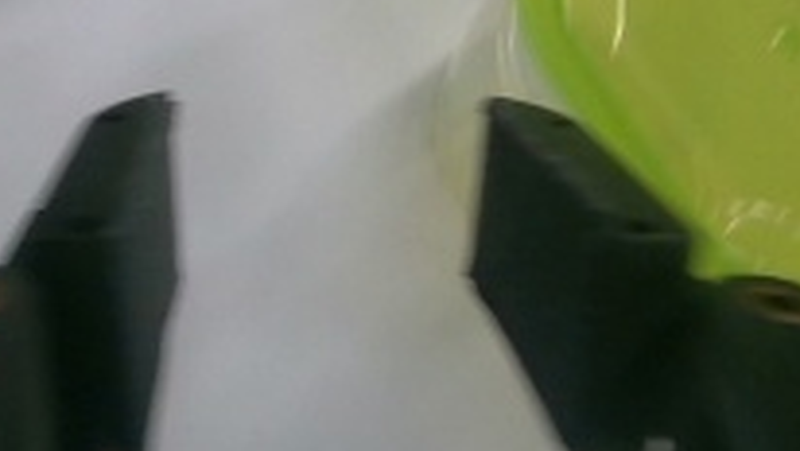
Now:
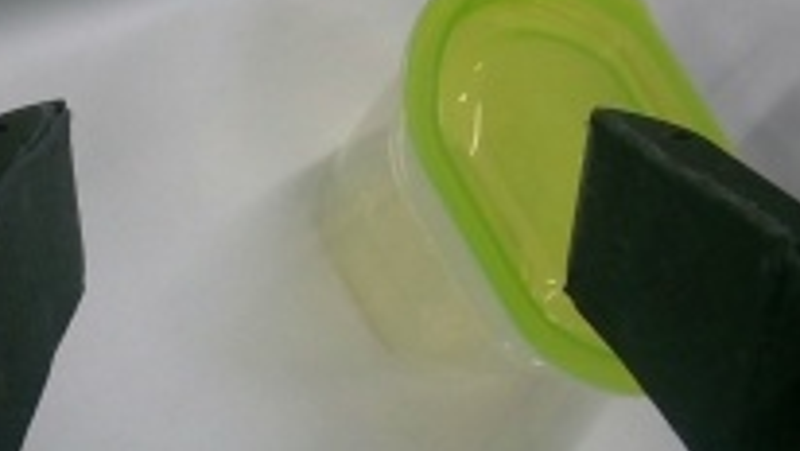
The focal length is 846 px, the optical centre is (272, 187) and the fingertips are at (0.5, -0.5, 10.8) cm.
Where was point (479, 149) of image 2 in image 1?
[625, 40]
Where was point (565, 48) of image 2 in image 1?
out of view
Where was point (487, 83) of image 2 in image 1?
out of view
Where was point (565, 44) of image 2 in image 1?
out of view
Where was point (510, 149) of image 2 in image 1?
[665, 39]
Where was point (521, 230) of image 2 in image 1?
[686, 138]
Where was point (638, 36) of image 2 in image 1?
out of view
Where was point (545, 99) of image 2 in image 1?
out of view
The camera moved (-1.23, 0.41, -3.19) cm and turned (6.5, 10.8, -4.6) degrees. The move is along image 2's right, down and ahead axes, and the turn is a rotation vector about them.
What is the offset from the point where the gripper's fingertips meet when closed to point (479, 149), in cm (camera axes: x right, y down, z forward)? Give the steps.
In image 1: (625, 40)
Lens distortion: small
Without the rotation = (625, 40) rotated by (-6.5, -10.8, 4.6) degrees = (453, 164)
Shift in x = 453 - 479 = -26 px
Pixels from centre = 453 - 272 = 181 px
Depth = (focal length * move right - pixels from centre * move ahead) / shift = (846 * (-1.23) - 181 * (-3.19)) / (-26) = (-1040.58 - (-577.39)) / (-26) = -463.19 / (-26) = 17.8 cm
Right of the camera = (x - centre x) * depth / focal length = (479 - 272) * 17.8 / 846 = 4.4 cm
Down from the camera = (y - centre y) * depth / focal length = (149 - 187) * 17.8 / 846 = -0.8 cm
Offset = (right, down, depth) - fingertips = (4.4, -0.8, 17.8) - (0.5, -0.5, 10.8) = (3.9, -0.3, 7.0) cm
Would closing now pinch that exact spot? no
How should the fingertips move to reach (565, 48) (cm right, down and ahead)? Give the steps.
In image 1: out of view, so can't triangulate
Depth ≈ 20.9 cm
Right of the camera = (x - centre x) * depth / focal length = (565 - 272) * 20.9 / 846 = 7.2 cm
Down from the camera = (y - centre y) * depth / focal length = (48 - 187) * 20.9 / 846 = -3.4 cm
Offset = (right, down, depth) - fingertips = (7.2, -3.4, 20.9) - (0.5, -0.5, 10.8) = (6.7, -2.9, 10.1) cm
Would closing now pinch that exact spot? no
